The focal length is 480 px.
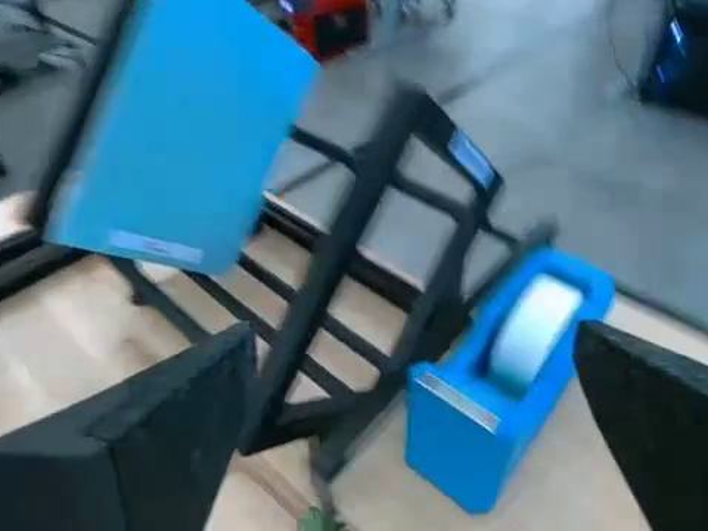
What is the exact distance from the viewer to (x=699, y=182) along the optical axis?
2.158 m

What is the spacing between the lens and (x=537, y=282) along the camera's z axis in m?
0.221

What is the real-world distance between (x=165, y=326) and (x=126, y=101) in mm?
221

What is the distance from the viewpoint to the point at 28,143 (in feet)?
7.914

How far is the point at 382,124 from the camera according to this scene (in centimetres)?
22.4

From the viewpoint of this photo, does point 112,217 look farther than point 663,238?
No

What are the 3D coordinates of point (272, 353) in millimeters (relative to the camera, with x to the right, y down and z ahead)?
(-40, 44, 241)

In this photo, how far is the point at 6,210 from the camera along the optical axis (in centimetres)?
61.3

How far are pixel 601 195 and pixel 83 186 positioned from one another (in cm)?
222.2

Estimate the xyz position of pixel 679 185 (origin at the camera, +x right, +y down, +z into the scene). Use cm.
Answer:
(152.6, -37.7, 214.5)

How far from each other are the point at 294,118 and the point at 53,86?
10.271 feet

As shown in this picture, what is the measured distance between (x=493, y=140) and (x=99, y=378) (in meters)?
2.378

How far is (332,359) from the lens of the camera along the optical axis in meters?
0.428

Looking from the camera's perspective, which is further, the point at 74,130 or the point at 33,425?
the point at 74,130

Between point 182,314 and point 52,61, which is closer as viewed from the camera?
point 182,314

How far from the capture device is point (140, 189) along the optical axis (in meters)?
0.374

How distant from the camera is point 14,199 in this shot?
63.0 cm
